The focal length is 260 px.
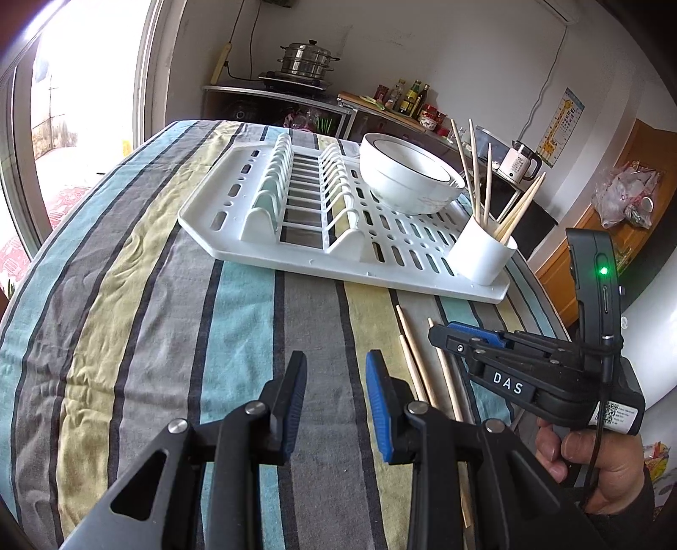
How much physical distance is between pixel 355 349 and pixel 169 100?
3.841 feet

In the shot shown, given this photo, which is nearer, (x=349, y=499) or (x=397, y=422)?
(x=397, y=422)

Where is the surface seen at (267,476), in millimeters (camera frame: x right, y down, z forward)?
(-36, 100, 112)

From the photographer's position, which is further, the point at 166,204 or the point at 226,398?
the point at 166,204

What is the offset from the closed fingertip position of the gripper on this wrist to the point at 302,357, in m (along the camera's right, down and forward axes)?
(-0.014, -0.005, -0.017)

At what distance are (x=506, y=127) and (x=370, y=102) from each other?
1.012 metres

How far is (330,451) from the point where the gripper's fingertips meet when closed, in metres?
0.059

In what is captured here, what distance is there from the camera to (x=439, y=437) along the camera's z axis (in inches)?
2.46

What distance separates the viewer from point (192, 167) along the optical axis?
11.12 inches

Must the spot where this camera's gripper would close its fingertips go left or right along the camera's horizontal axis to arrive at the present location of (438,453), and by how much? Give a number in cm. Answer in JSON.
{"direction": "right", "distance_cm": 2.8}

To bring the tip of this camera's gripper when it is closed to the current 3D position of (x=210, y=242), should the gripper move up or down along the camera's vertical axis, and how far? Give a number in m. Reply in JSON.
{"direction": "up", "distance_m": 0.073}

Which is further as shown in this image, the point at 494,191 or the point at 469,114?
the point at 494,191

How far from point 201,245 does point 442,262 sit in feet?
0.824

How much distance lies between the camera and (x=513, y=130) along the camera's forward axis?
1197mm

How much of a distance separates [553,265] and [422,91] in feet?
5.454

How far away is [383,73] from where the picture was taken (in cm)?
111.1

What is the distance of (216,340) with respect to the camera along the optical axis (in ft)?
0.510

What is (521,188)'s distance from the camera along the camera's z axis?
1.097 m

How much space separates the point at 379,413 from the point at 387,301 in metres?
0.151

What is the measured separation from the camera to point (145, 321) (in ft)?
0.472

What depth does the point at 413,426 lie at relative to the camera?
0.073 metres

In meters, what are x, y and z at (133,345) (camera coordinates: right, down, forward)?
(-0.132, 0.036, 0.130)

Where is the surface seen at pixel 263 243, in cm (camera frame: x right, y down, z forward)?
(-5.9, -4.0, 21.0)

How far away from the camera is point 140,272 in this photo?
164 mm

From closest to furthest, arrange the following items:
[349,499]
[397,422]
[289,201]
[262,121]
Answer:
[397,422] → [349,499] → [289,201] → [262,121]

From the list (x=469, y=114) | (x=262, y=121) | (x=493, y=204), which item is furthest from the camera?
(x=493, y=204)

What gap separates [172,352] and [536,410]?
0.696 ft
